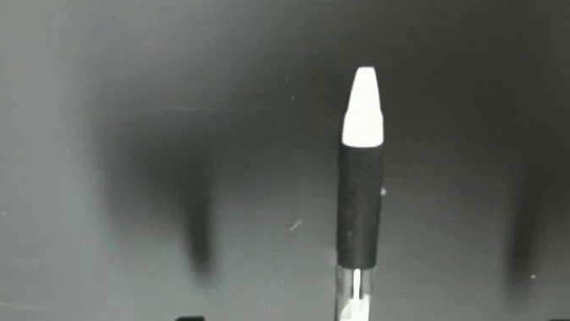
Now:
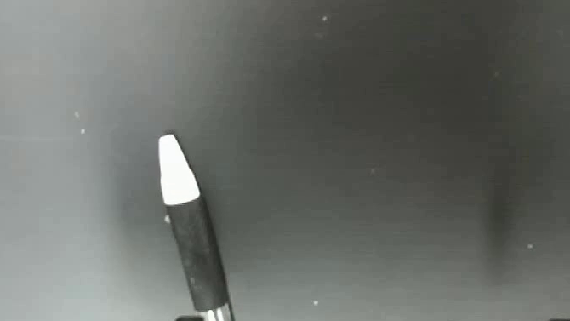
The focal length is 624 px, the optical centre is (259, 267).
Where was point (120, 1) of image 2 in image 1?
out of view
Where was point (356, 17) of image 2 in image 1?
out of view
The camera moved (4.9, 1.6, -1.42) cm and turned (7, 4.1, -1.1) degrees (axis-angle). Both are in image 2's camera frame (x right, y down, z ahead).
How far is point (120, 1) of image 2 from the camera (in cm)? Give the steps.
Same point in image 1: out of view, so can't triangulate
Depth by eye: about 17.6 cm
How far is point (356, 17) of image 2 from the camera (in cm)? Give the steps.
Same point in image 1: out of view, so can't triangulate
Depth by eye: about 18.1 cm
